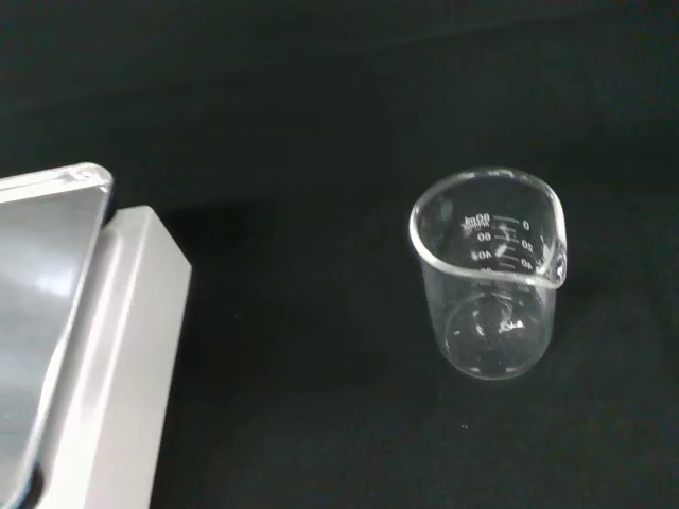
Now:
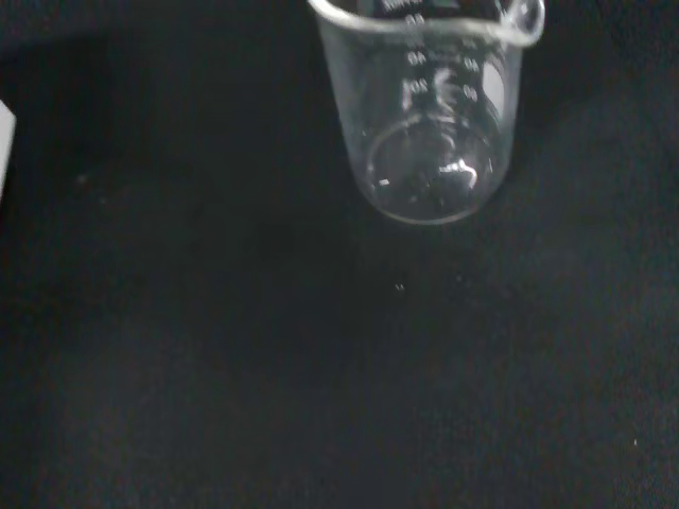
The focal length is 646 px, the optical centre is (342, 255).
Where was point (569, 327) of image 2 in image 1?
[589, 470]
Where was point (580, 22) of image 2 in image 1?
[613, 228]
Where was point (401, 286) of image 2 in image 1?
[466, 426]
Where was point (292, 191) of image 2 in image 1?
[388, 342]
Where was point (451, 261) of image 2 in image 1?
[504, 410]
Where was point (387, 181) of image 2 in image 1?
[459, 343]
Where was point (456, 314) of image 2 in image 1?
[506, 452]
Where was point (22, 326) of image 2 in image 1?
[193, 427]
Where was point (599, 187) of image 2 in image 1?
[619, 363]
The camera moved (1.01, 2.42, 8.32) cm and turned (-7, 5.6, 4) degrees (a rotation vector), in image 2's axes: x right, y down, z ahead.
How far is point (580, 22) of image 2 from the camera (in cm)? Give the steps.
Match in image 1: (613, 228)
Lens distortion: small
Without the rotation = (613, 228) rotated by (7, -5.6, -4) degrees = (539, 134)
Shift in y = 134 - 22 = 112 px
Pixels from centre = 134 - 255 = -121 px
Depth = (focal length * move down - pixels from centre * move ahead) / shift = (646 * 2.42 - (-121) * 8.32) / 112 = (1563.32 - (-1006.72)) / 112 = 2570.04 / 112 = 22.9 cm
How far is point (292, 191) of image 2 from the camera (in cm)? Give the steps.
Match in image 1: (388, 342)
Lens distortion: small
Without the rotation = (388, 342) rotated by (7, -5.6, -4) degrees = (328, 261)
Shift in y = 261 - 191 = 70 px
Pixels from centre = 261 - 255 = 6 px
Depth = (focal length * move down - pixels from centre * move ahead) / shift = (646 * 2.42 - 6 * 8.32) / 70 = (1563.32 - 49.92) / 70 = 1513.4 / 70 = 21.6 cm
